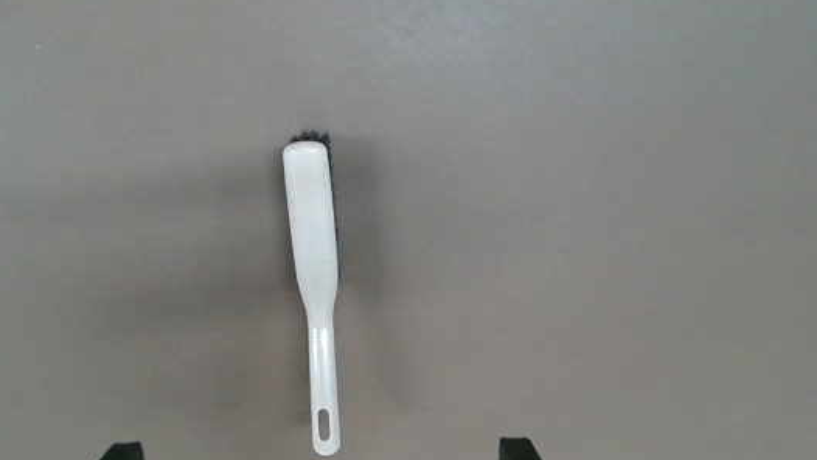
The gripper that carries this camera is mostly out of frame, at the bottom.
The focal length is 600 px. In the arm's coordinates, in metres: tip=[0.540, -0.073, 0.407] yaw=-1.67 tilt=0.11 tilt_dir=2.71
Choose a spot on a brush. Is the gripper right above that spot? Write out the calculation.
Brush: at (308, 230)
Where the gripper would land: (362, 199)
Error right in the picture ≈ -0.048 m
Error up in the picture ≈ -0.022 m
Picture right, in the arm's axes = (cos(yaw), sin(yaw)) = (cos(-1.67), sin(-1.67)) = (-0.099, -0.995)
Picture up, in the arm's axes = (-sin(yaw), cos(yaw)) = (0.995, -0.099)
Move = error right · picture right + error up · picture up = -0.048 · (-0.099, -0.995) + (-0.022) · (0.995, -0.099) = (-0.017, 0.050) m
New position = tip + move = (0.540, -0.073) + (-0.017, 0.050) = (0.523, -0.023) m
Length of the move = √((-0.017)² + 0.050²) = 0.053 m
Lined up (within 0.02 m)? 0.053 ≥ 0.02, so no
